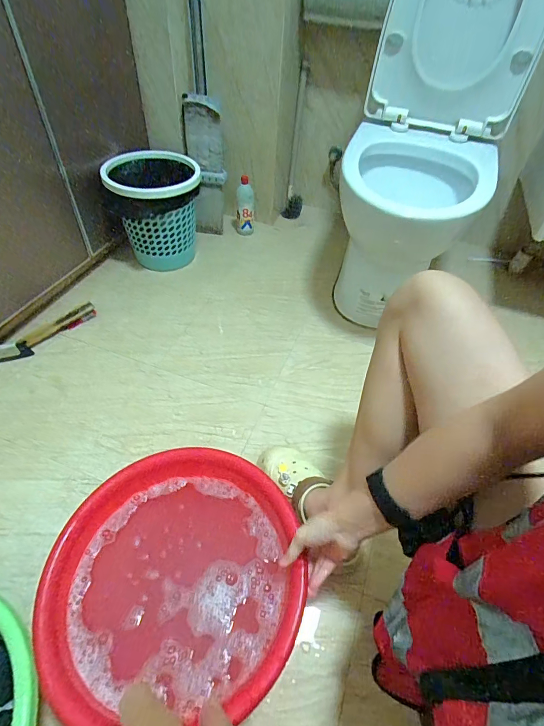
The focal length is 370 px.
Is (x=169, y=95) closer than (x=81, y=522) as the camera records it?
No

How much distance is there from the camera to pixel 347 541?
471 millimetres

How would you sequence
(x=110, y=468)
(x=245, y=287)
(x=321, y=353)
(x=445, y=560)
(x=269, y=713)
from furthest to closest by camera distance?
(x=245, y=287) → (x=321, y=353) → (x=110, y=468) → (x=269, y=713) → (x=445, y=560)

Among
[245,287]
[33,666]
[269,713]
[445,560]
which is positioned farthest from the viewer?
[245,287]

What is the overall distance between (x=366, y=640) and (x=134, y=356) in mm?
758

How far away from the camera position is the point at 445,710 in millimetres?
277

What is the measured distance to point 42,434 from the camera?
0.78 m

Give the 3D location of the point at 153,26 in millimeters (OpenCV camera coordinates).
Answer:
(-302, -858, 945)

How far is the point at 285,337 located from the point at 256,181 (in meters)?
0.60

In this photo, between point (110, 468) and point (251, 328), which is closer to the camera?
point (110, 468)

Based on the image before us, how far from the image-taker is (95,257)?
1124 mm

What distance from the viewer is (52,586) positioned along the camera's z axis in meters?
0.52

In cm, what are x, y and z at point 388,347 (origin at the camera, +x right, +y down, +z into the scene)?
(16.4, -2.1, 52.0)

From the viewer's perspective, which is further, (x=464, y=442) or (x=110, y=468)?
(x=110, y=468)

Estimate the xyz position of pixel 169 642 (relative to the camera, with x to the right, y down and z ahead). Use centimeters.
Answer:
(-13.8, 37.7, 49.9)

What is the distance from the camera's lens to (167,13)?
0.94 meters

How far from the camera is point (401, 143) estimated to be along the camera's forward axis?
948 mm

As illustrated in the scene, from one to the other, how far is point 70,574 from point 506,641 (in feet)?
1.80

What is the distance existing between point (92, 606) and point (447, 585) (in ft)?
1.55

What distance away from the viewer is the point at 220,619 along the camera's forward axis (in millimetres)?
519

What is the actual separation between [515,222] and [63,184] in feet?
4.45

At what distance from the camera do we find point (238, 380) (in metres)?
0.91

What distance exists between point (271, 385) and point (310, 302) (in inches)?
12.96
